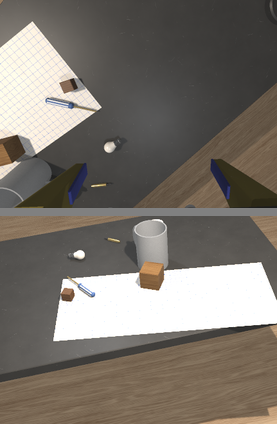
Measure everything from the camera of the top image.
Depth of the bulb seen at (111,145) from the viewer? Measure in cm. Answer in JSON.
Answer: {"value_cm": 45}
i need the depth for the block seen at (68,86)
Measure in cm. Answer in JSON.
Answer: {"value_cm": 42}
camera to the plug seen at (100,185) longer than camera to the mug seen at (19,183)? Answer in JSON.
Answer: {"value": true}
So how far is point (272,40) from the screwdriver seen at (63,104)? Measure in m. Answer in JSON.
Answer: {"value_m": 0.49}
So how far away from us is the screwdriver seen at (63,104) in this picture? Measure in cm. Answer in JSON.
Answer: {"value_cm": 44}
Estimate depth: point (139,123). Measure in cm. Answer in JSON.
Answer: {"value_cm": 46}
